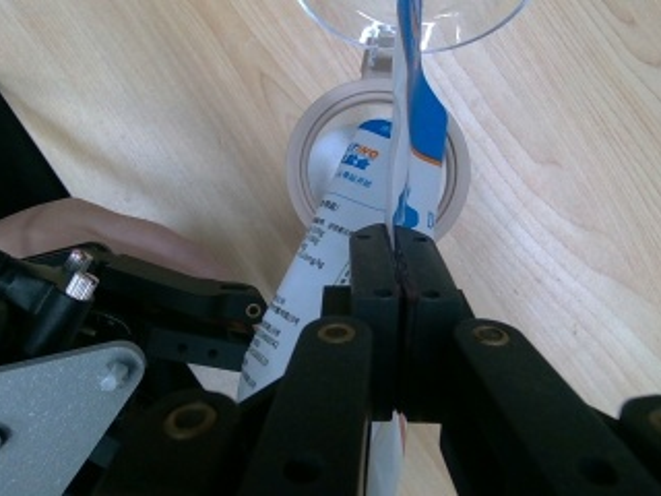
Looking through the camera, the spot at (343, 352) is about 0.069 meters away.
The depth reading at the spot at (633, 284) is 0.283 meters.
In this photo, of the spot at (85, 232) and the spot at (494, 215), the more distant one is the spot at (494, 215).
